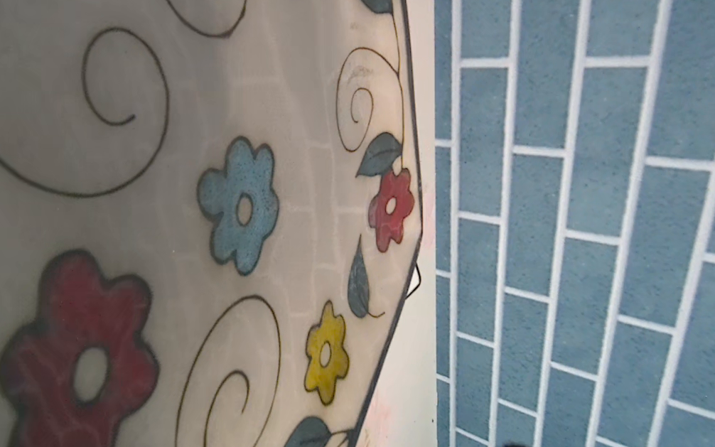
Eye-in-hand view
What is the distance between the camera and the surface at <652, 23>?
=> 32.4 cm
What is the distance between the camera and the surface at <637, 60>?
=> 33.7 cm
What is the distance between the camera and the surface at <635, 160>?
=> 36.5 cm
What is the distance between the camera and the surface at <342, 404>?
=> 20.4 cm
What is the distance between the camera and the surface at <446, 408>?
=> 55.5 cm
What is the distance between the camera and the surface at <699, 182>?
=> 35.5 cm
